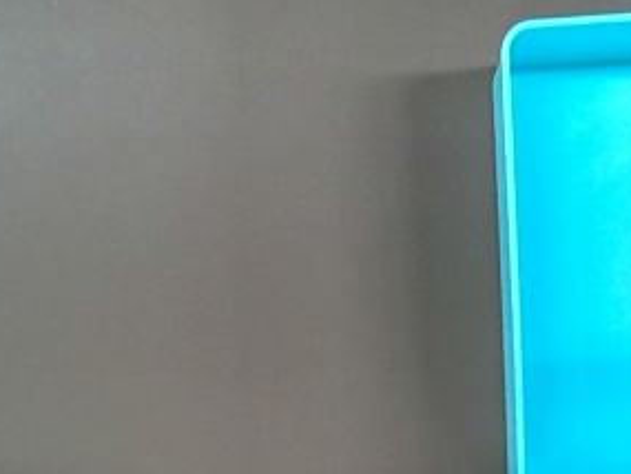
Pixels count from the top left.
1. The spot at pixel [492, 306] is how far from the camera, in cm? Leave out the unit.
53.7
2. From this vantage point, how far off is the spot at pixel [366, 337], in cm? Leave out the unit.
54.4
3. Need depth of the spot at pixel [342, 335] from the camera. In cm, please. Leave out the unit.
54.5
4. What's the depth to the spot at pixel [357, 253], in cm? Leave out the unit.
54.1
5. In this picture, how far from the camera is the spot at pixel [629, 373], in cm? Leave out the unit.
53.4
6. Distance, the spot at pixel [366, 337] to the spot at pixel [342, 335], in cm? Leave out the unit.
1.6
7. dist the spot at pixel [330, 16] to the spot at pixel [492, 306], in cm? Leave out the unit.
20.4
